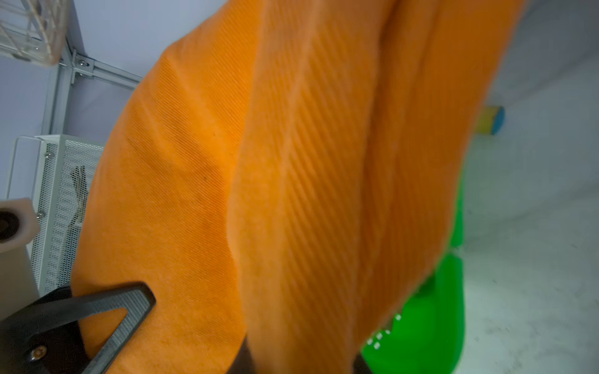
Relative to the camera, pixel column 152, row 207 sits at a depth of 0.131 m.
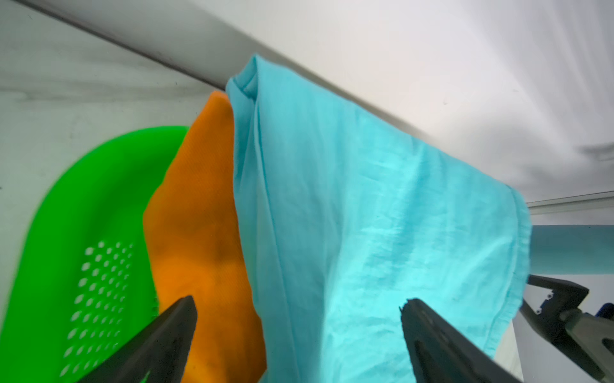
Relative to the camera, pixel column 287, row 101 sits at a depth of 0.112 m.
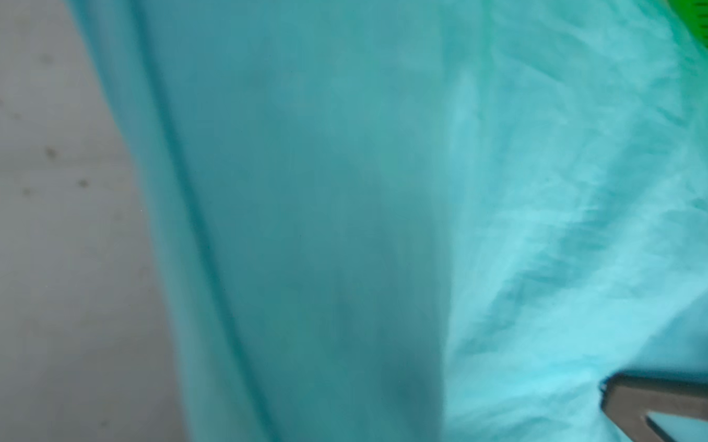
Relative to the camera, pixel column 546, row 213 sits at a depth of 0.097 m.
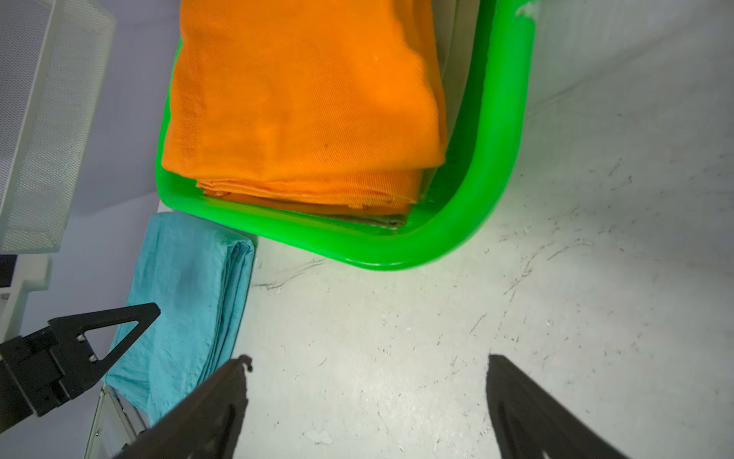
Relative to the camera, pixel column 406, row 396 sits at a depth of 0.215 m.
